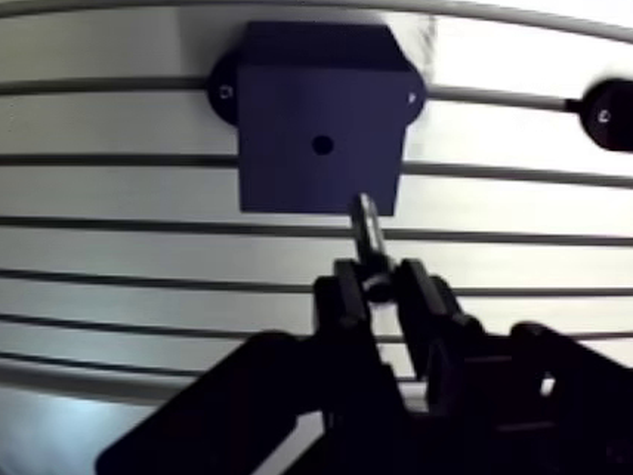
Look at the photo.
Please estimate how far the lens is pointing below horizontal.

53°

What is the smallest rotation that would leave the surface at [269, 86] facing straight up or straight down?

1°

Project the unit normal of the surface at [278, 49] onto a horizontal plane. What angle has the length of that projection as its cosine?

0°

